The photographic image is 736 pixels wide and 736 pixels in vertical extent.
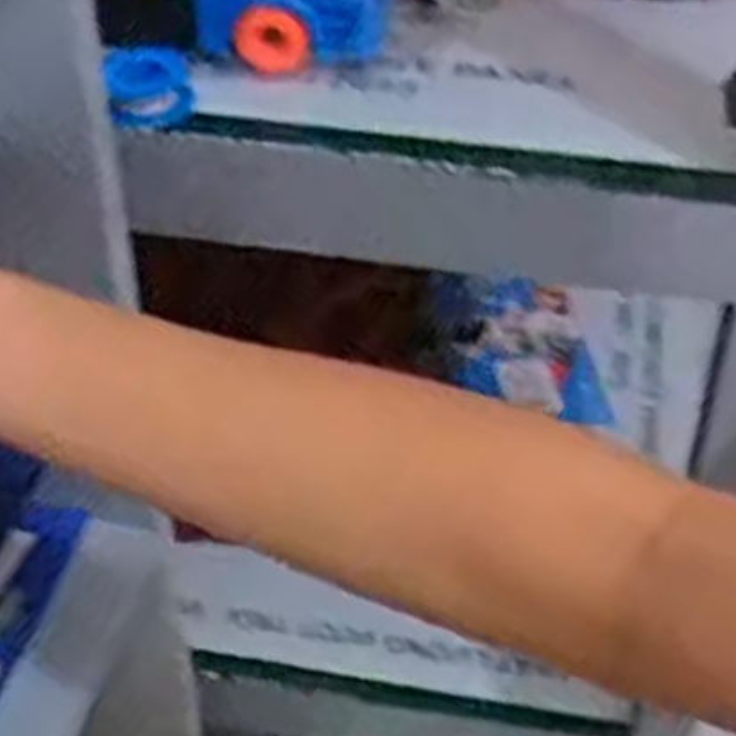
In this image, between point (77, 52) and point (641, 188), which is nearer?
point (77, 52)

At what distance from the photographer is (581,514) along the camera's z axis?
1.111 ft

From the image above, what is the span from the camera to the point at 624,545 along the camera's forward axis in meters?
0.33

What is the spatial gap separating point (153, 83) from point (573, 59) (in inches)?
9.42

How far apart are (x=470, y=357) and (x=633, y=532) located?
0.73m

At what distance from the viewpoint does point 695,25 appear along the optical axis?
2.238 feet

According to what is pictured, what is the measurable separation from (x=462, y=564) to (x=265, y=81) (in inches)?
14.93

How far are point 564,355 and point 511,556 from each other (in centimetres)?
70.2

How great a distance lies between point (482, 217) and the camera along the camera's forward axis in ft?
1.99

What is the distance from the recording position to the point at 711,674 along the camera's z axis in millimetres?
320

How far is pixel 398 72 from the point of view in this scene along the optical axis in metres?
0.64

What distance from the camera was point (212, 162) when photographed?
2.030 feet

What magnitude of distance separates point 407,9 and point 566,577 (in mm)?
445

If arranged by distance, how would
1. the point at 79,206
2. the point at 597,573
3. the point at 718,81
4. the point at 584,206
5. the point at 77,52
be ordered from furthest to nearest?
the point at 718,81
the point at 584,206
the point at 79,206
the point at 77,52
the point at 597,573

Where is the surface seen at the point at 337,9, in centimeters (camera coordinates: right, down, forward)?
(-1.5, -17.7, 62.7)

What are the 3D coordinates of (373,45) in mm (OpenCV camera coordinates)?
(3, -162, 638)

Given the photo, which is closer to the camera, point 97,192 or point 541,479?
point 541,479

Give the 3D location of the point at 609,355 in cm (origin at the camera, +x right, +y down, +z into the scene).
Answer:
(20.5, -1.1, 108.9)

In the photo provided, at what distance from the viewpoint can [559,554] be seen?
1.111 ft

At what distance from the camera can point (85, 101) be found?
0.49 m

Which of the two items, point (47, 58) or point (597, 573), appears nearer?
point (597, 573)

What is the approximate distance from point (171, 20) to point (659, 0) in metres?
0.27

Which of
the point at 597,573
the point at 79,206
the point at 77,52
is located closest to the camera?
the point at 597,573
